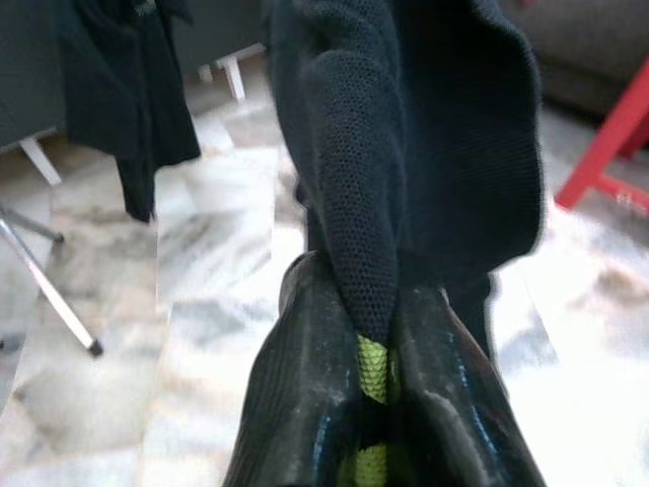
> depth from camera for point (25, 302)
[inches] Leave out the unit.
39.5
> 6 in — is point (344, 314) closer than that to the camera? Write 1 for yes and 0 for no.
1
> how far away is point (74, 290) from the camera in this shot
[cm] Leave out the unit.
101.9
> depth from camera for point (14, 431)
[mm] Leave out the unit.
802
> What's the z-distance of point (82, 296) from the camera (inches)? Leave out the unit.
39.5
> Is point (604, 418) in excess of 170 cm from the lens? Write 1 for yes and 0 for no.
0
